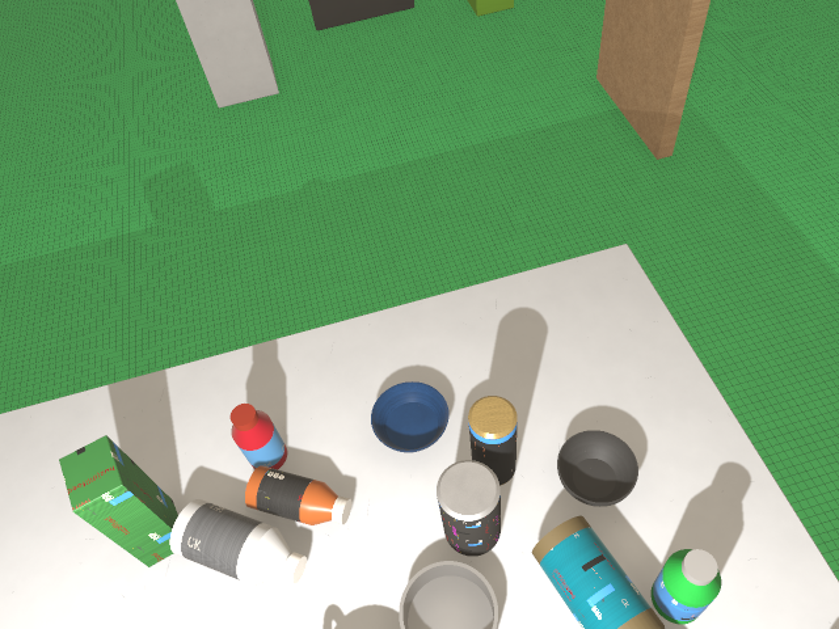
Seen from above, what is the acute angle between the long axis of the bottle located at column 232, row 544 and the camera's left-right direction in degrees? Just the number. 21
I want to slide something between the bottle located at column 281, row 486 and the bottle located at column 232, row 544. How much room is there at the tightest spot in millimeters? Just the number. 14
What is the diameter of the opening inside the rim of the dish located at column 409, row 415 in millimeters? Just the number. 97
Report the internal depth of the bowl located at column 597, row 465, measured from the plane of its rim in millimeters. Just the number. 34
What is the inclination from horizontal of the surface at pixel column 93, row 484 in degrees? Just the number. 0
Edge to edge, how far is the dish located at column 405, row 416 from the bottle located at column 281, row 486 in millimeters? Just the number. 78
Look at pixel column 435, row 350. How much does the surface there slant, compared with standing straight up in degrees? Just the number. 90
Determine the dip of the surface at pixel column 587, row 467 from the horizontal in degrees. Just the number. 1
